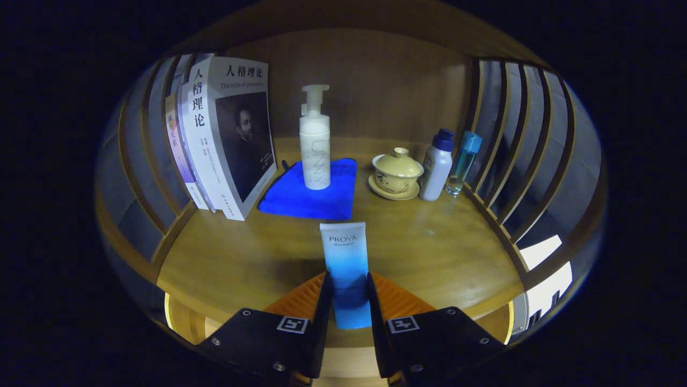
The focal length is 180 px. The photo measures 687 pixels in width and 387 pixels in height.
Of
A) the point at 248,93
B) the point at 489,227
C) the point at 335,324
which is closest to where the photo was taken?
the point at 335,324

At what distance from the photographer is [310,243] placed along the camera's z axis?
0.663 ft

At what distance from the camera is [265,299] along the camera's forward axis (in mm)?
137

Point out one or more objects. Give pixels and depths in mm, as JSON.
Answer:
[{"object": "pump bottle", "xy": [314, 142], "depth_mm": 215}, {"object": "lidded ceramic cup", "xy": [397, 172], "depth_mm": 237}, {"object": "glossy wooden table", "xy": [429, 252], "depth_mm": 195}, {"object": "soft blue cloth", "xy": [314, 195], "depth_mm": 245}]

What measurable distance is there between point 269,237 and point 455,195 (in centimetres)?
33.0

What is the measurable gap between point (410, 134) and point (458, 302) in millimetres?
333

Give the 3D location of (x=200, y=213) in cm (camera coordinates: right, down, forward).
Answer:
(-25.3, 2.5, 22.3)

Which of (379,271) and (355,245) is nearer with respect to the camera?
(355,245)

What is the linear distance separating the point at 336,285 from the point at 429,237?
0.152 m

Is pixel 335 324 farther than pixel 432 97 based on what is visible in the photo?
No

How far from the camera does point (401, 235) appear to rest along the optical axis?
0.219 m

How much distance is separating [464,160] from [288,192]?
0.986ft

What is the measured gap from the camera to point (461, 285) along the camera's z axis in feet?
0.498

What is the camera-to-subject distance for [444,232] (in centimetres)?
22.2

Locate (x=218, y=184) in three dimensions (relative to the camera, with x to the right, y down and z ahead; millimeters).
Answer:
(-164, -24, 178)

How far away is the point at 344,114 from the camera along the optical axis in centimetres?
28.2

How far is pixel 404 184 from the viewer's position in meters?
0.247

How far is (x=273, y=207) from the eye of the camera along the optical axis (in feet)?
0.769
